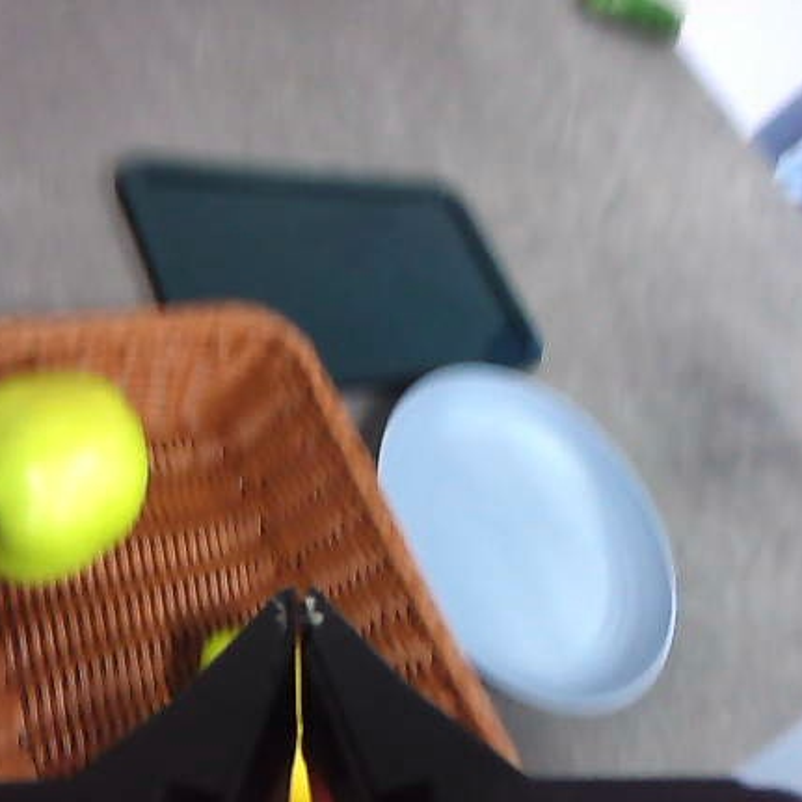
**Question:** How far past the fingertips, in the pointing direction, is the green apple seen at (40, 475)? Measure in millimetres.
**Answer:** 148 mm

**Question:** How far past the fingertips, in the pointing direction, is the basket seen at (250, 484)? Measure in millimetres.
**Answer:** 259 mm

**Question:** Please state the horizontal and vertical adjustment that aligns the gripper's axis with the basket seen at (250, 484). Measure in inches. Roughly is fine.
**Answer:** left: 1 in, down: 3 in

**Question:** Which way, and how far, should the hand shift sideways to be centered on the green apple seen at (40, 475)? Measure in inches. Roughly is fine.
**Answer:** left: 3 in

